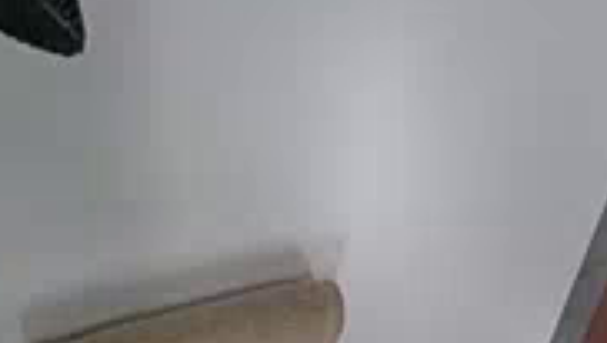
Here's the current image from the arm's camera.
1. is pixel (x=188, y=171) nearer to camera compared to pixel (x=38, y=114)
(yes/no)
no
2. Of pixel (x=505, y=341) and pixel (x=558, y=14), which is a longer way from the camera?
Looks like pixel (x=505, y=341).
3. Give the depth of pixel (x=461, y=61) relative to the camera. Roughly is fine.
The camera is 15 inches from pixel (x=461, y=61).
